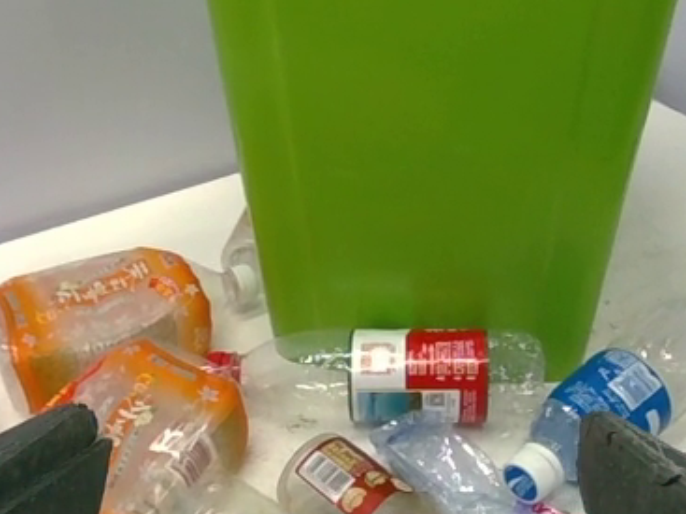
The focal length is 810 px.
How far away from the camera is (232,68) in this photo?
18.79 inches

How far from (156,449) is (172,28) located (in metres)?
0.425

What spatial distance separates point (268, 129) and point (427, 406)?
0.201 m

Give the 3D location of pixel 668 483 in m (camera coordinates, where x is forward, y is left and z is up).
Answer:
(0.101, -0.042, -0.029)

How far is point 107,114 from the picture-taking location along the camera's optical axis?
30.00 inches

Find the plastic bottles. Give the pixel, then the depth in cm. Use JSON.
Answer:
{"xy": [473, 501], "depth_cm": 45.6}

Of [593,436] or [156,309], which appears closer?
[593,436]

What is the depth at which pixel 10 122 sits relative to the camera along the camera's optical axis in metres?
0.722

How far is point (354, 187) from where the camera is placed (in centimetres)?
50.4

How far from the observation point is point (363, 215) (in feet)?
1.687

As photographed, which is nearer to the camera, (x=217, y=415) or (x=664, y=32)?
(x=664, y=32)

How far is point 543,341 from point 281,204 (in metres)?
0.206

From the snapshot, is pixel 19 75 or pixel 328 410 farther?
pixel 19 75

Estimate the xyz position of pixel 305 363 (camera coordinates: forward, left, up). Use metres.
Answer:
(0.536, 0.025, -0.072)

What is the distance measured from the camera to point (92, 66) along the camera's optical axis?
0.734m

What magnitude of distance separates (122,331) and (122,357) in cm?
3.3

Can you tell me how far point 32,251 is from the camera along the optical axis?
0.748m

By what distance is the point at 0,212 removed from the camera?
0.757 metres

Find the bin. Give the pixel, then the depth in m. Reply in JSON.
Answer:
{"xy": [436, 116], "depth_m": 0.465}
